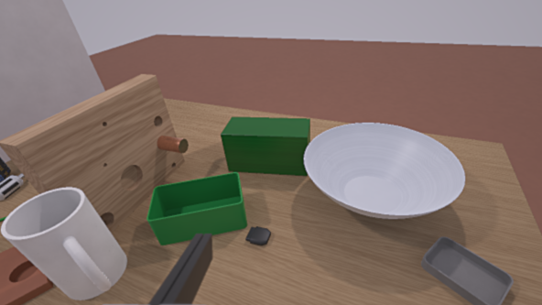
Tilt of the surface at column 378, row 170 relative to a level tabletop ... 40 degrees
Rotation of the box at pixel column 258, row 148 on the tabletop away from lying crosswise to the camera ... 11 degrees
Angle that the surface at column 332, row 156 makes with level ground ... 46 degrees
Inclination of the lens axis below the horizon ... 34 degrees
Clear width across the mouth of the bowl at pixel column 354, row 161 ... 19.6 cm
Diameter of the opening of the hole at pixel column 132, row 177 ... 3.8 cm
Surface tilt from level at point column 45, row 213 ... 90 degrees
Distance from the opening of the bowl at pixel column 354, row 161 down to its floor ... 6.3 cm
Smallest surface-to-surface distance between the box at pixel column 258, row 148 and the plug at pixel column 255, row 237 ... 11.5 cm
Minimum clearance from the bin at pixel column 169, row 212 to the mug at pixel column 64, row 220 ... 3.9 cm
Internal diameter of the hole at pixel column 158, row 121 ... 1.8 cm
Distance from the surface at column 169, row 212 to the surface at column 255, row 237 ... 14.1 cm
